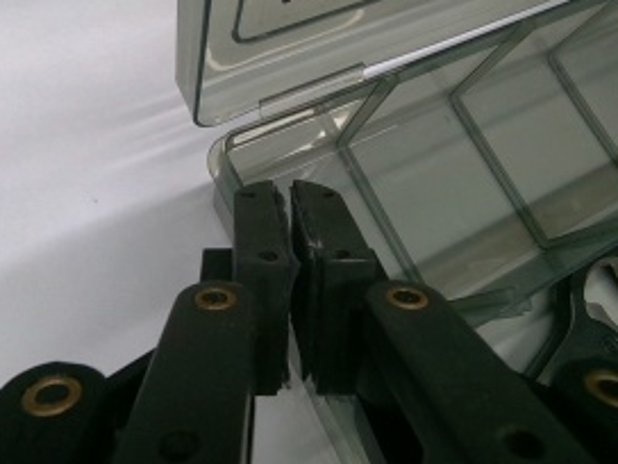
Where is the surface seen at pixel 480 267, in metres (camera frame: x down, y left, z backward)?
(0.011, -0.055, -0.168)

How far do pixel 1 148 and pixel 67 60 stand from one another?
3.5cm

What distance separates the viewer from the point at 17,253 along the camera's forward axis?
0.427ft

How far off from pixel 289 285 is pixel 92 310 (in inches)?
2.94

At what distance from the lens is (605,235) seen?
18.2cm

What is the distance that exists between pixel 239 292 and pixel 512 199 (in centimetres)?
13.1

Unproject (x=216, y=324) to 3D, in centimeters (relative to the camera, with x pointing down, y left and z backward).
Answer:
(1.3, 1.3, -6.8)

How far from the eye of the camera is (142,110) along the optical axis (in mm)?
151

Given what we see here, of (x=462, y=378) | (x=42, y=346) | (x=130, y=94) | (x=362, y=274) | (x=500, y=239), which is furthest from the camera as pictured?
(x=500, y=239)

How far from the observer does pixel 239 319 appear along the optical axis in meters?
0.07

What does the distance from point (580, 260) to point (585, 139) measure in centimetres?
4.9

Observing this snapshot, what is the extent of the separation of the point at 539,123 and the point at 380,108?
0.06 m

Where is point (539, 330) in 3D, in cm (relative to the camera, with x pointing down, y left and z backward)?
(3.2, -7.3, -16.7)

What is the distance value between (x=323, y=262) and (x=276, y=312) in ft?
0.04

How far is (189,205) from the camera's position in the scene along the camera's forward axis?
147 millimetres

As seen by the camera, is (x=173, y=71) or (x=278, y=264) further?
(x=173, y=71)

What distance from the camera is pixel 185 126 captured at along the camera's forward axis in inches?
6.04

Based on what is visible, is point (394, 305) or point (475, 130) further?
point (475, 130)

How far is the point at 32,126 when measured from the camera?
14.0cm

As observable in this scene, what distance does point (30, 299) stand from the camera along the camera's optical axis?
5.06 inches

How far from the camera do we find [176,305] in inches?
2.86

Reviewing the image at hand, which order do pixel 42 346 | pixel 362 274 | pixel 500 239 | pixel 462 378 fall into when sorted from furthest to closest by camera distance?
pixel 500 239
pixel 42 346
pixel 362 274
pixel 462 378

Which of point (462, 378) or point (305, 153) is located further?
point (305, 153)
